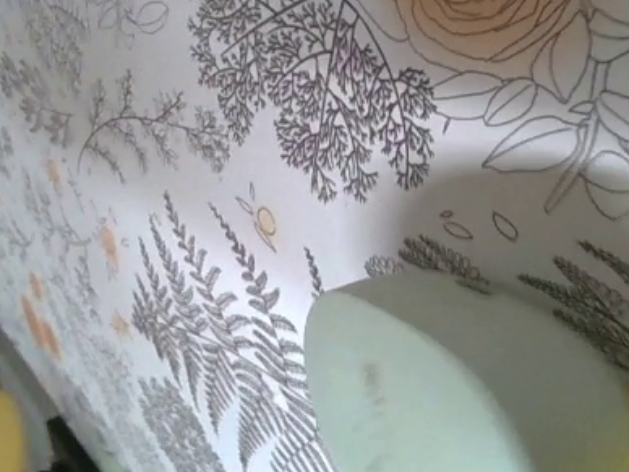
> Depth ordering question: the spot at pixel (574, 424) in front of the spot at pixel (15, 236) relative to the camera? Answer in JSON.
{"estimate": true}
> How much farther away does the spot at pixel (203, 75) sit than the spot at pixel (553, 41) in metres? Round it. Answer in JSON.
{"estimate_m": 0.08}
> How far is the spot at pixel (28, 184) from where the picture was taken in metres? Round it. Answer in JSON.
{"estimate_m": 0.34}
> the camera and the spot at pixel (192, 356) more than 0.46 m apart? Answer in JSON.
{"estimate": false}
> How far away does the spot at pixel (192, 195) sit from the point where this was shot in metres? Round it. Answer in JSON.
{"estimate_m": 0.19}
